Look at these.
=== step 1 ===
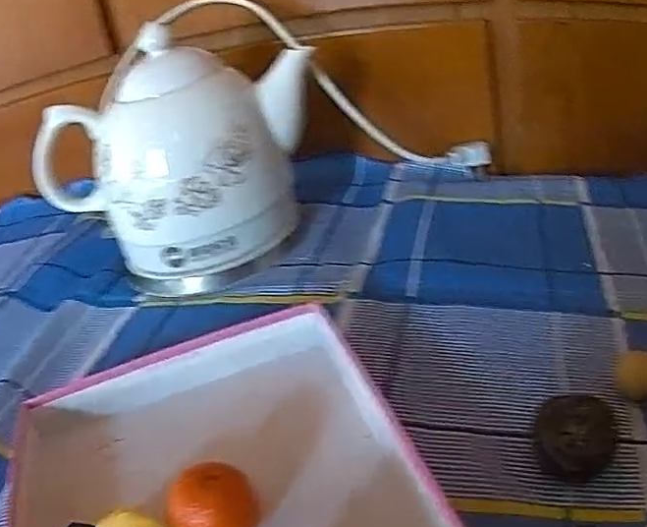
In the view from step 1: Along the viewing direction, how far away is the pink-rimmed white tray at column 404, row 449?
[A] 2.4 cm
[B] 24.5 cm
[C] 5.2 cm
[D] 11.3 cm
B
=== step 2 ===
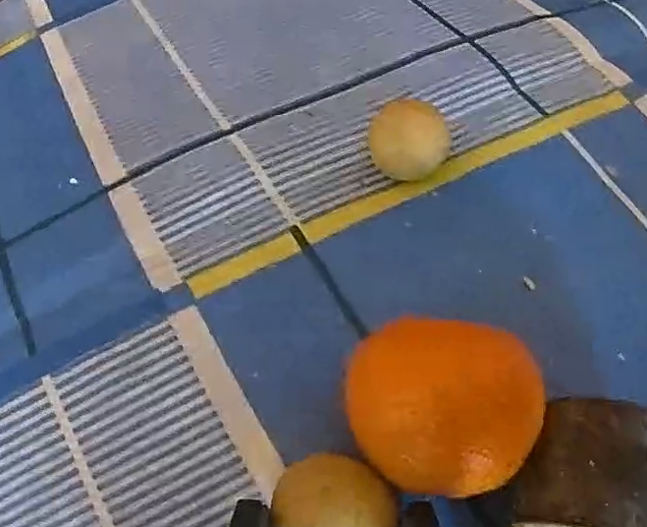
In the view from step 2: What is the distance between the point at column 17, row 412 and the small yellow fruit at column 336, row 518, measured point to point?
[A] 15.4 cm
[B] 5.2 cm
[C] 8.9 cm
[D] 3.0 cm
C
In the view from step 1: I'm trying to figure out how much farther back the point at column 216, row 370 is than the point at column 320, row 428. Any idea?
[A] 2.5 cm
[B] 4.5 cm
B
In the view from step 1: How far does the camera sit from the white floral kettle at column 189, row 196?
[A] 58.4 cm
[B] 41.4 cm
B
